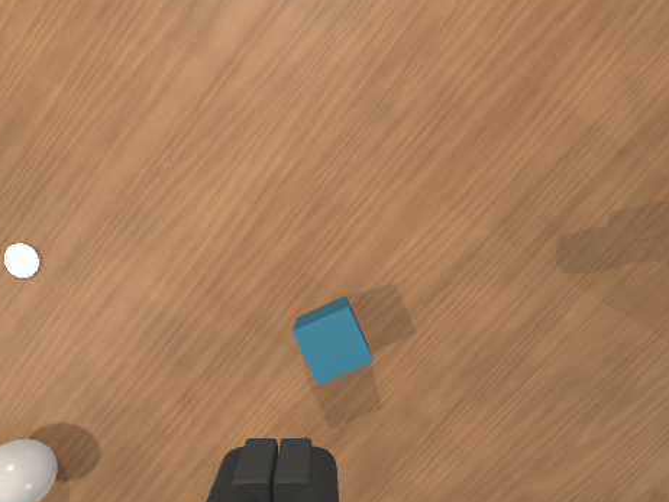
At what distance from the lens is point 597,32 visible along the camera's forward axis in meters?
0.252

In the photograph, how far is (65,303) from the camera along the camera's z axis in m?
0.257

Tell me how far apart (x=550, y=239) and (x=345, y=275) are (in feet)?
0.429

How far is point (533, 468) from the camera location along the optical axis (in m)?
0.270

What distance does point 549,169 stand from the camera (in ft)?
0.843

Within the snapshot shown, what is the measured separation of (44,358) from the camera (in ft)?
0.851

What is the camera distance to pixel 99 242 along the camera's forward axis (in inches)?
10.04

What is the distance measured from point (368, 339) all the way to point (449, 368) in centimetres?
5.7

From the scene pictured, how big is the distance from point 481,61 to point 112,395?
314mm

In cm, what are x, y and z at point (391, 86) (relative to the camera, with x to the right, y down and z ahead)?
(3.4, -9.7, 25.2)

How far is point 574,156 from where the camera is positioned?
25.7cm

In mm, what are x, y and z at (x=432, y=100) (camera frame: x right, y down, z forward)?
(58, -89, 253)

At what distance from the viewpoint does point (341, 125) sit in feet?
0.830

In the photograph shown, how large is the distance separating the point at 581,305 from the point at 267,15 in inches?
10.34
